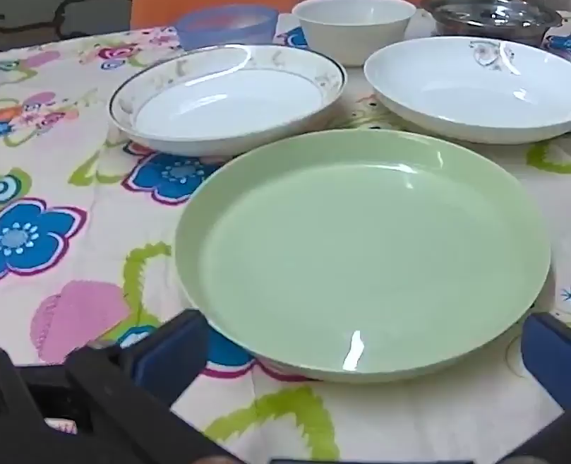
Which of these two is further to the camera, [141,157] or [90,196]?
[141,157]

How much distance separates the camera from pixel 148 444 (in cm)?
7.0

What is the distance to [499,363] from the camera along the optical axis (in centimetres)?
19.7

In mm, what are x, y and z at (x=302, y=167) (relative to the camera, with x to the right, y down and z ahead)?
(10, -39, 317)

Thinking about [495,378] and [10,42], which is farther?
[10,42]

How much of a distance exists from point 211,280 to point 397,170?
13.6 cm

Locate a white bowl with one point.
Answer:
[354,20]

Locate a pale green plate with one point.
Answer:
(365, 250)

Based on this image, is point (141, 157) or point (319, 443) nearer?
point (319, 443)

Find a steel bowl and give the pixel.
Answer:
(488, 13)

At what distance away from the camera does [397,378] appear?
18.5 centimetres

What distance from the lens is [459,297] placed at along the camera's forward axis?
0.753 ft

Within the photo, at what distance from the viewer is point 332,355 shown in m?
0.211

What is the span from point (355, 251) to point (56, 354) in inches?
6.05

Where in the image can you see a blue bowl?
(227, 25)

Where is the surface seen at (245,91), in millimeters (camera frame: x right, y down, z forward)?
(-34, -113, 416)

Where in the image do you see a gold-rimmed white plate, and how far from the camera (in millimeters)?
[227,98], 411 millimeters

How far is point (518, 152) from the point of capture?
32.3 cm

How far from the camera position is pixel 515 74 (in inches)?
15.89

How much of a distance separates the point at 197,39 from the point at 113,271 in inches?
10.45

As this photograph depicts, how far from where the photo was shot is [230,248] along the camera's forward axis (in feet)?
0.885

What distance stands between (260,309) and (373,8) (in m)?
0.374
